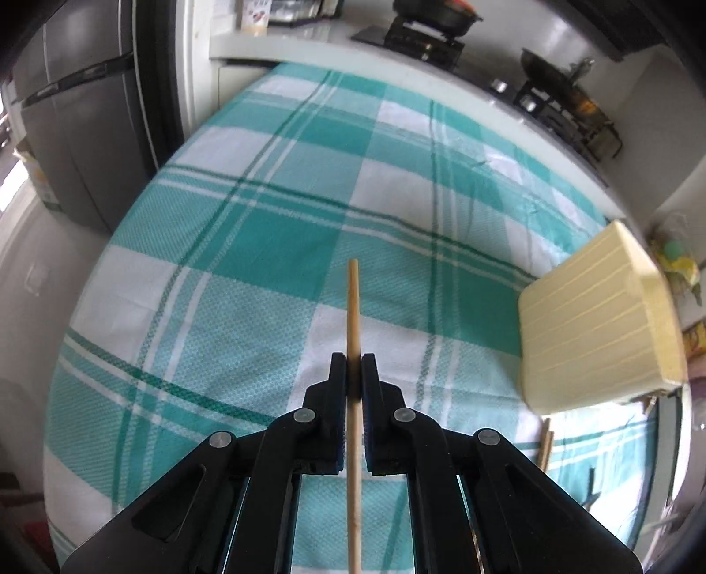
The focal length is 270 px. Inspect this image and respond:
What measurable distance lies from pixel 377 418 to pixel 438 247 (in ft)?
0.59

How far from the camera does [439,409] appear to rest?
164 millimetres

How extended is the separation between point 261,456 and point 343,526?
114 mm

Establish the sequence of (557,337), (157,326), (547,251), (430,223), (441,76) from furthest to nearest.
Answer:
1. (441,76)
2. (547,251)
3. (430,223)
4. (557,337)
5. (157,326)

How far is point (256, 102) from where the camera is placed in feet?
0.89

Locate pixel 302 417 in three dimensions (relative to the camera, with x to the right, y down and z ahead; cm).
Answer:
(-1.4, 3.7, 7.5)

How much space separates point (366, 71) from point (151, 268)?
1.439ft

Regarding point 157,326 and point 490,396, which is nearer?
point 157,326

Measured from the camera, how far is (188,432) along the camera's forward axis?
0.12 m

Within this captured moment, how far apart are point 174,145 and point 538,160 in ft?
2.54

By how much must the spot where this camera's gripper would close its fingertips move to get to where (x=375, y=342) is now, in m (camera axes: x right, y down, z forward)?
(0.016, -0.002, 0.044)

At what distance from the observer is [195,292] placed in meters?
0.16

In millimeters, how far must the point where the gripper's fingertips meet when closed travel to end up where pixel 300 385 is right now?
41

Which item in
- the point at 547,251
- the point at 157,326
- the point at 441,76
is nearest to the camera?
the point at 157,326

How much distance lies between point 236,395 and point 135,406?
7.0 centimetres

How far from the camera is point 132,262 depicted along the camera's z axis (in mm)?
151

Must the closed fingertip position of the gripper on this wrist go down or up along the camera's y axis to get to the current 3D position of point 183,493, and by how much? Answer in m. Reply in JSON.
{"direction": "down", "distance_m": 0.016}

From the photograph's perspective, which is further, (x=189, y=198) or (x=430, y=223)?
(x=430, y=223)

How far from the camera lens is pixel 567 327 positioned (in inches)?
6.24

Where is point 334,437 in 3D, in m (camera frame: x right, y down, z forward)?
(-0.005, 0.041, 0.070)

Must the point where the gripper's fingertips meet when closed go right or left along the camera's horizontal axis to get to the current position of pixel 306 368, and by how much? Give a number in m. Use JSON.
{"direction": "left", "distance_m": 0.026}

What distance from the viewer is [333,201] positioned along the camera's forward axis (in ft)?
0.72

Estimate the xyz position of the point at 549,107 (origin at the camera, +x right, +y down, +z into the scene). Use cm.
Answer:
(54.0, -50.4, 45.9)

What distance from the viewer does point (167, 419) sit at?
4.72 inches

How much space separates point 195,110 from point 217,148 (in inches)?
12.76

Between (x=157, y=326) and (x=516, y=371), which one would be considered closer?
(x=157, y=326)

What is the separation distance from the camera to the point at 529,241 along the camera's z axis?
0.28 m
